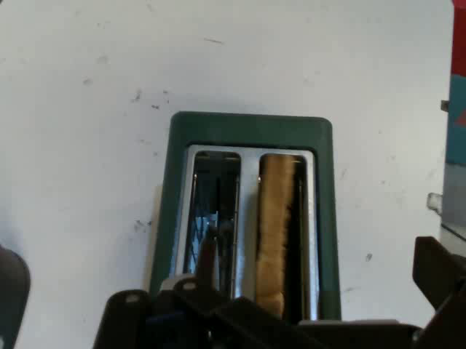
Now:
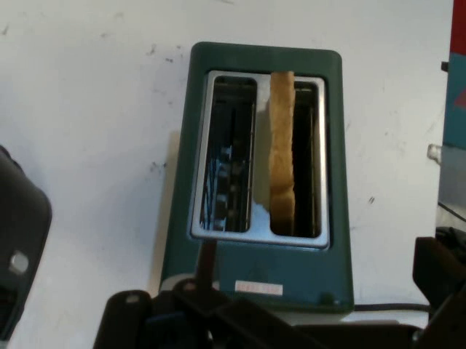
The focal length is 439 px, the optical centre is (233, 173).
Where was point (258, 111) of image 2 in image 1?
[244, 190]
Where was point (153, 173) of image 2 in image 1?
[138, 233]
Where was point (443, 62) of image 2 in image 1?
[442, 101]
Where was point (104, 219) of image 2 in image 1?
[86, 285]
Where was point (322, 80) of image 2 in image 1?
[311, 153]
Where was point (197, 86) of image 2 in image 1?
[177, 161]
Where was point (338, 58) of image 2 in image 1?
[328, 126]
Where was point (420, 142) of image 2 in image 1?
[419, 191]
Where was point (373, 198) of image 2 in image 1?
[370, 255]
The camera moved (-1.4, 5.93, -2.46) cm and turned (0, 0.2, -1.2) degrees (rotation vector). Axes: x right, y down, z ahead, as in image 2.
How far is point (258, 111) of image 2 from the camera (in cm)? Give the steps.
Match in image 1: (244, 190)
Lens distortion: small
With the camera's turn undone = (244, 190) rotated by (0, -0.2, 1.2) degrees = (242, 190)
Parallax in y = 190 − 111 = 79 px
Pixels from centre = 190 − 173 = 17 px
Depth = (focal length × move down − pixels from centre × move ahead) / parallax = (439 × 5.93 − 17 × (-2.46)) / 79 = (2603.27 − (-41.82)) / 79 = 2645.09 / 79 = 33.5 cm
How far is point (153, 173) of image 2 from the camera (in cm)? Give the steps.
Match in image 1: (138, 233)
Lens distortion: small
With the camera's turn undone = (138, 233) rotated by (0, -0.2, 1.2) degrees = (135, 231)
Parallax in y = 231 − 173 = 58 px
Pixels from centre = 231 − 173 = 58 px
Depth = (focal length × move down − pixels from centre × move ahead) / parallax = (439 × 5.93 − 58 × (-2.46)) / 58 = (2603.27 − (-142.68)) / 58 = 2745.95 / 58 = 47.3 cm
